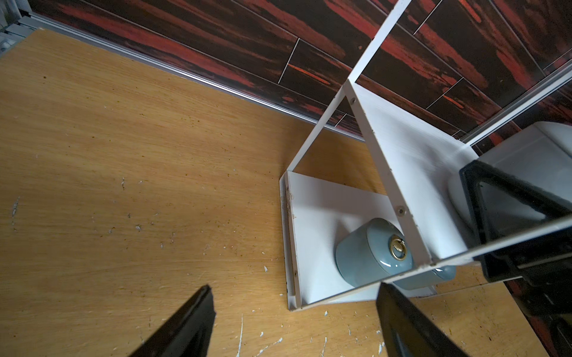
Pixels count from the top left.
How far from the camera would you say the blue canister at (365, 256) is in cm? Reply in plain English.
Its depth is about 24.9cm.

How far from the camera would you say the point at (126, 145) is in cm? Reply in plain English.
Its depth is about 28.1cm.

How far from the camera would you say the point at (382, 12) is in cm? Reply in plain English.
Its depth is about 37.9cm.

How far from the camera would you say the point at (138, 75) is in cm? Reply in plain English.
Its depth is about 35.9cm.

